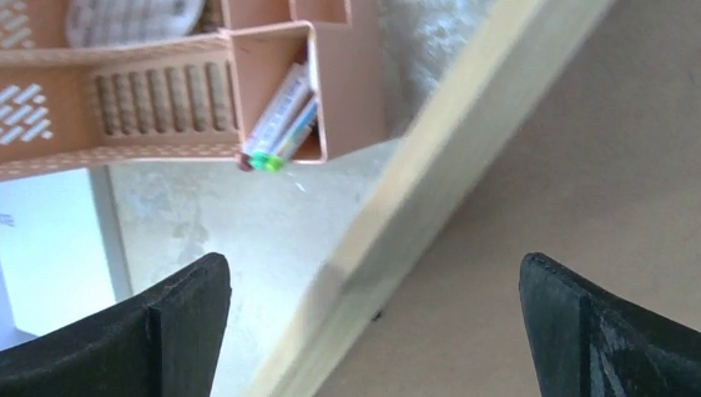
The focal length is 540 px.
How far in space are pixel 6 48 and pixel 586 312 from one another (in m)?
0.53

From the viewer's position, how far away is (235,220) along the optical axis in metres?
0.50

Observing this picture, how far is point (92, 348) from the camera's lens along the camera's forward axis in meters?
0.08

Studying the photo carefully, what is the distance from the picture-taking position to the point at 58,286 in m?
0.64

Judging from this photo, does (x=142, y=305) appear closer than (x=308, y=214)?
Yes

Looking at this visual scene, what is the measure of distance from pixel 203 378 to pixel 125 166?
18.68 inches

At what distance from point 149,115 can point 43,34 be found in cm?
11.5

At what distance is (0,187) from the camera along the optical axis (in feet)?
2.16

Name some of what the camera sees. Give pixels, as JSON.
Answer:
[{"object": "board", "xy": [690, 147]}, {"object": "rail", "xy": [440, 135]}]

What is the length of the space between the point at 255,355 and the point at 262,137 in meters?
0.26

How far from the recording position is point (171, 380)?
0.351 feet

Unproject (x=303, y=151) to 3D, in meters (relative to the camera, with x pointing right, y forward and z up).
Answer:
(-0.030, 0.354, 0.030)

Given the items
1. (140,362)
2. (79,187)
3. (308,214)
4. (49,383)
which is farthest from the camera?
(79,187)

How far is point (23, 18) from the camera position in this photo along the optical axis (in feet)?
1.60

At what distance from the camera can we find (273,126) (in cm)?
35.3

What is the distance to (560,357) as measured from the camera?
114 mm

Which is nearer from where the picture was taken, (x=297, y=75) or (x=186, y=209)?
(x=297, y=75)

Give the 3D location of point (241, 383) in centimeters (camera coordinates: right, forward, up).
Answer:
(-10.9, 54.8, -18.7)
